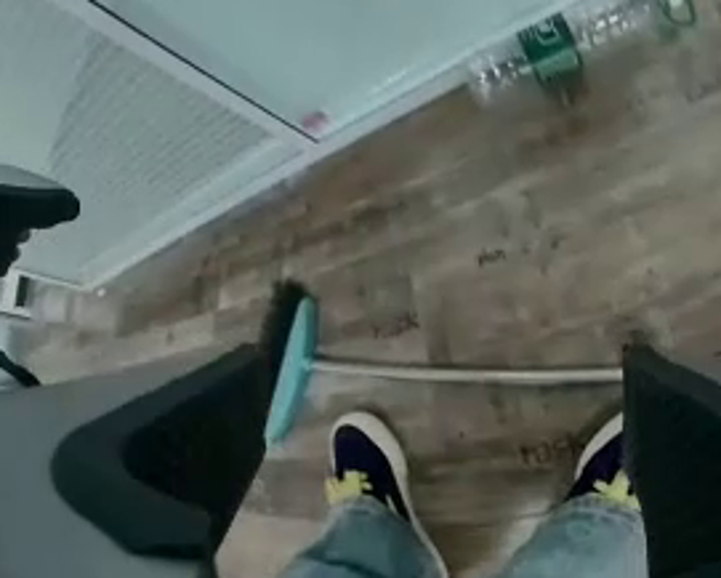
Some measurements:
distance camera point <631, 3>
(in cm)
Roughly 40.5 cm from the viewpoint.

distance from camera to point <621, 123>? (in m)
Roughly 0.429 m from the viewpoint.

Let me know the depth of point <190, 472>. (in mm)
Close to 72 mm.

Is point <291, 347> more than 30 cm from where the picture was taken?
yes

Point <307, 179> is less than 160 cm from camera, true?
yes

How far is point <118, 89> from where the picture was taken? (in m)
Estimated at 0.539 m.

